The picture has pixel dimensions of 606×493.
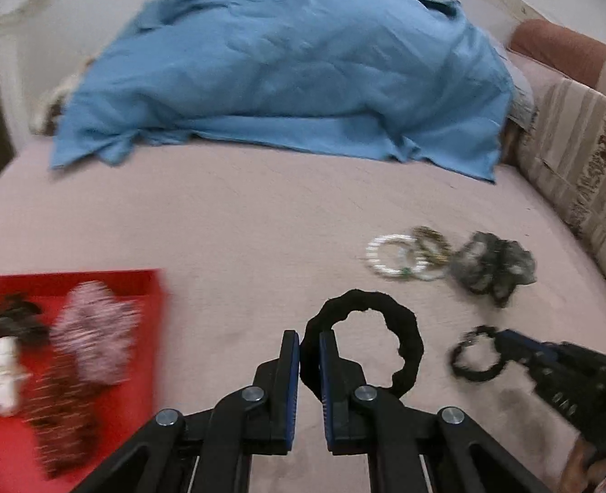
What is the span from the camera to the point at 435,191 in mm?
415

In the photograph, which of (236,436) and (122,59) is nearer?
(236,436)

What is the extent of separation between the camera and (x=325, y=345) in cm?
10.3

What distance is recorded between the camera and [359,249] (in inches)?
11.79

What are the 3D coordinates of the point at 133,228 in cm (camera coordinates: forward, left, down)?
(28.5, 19.8, -2.4)

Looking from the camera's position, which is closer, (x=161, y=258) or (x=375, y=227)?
(x=161, y=258)

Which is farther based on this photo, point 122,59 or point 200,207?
point 122,59

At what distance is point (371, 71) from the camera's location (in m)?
0.421

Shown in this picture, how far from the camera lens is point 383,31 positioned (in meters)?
0.385

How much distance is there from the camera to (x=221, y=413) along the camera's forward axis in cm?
6.7

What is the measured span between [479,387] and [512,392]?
0.146ft

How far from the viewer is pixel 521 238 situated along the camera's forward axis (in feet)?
1.175

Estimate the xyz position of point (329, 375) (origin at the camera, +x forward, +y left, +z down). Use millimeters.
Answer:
(83, -8, 41)

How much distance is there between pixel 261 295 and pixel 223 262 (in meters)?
0.053

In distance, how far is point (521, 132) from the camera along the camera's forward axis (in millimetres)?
533

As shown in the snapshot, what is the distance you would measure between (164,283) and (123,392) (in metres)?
0.110

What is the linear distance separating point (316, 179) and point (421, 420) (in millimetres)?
359
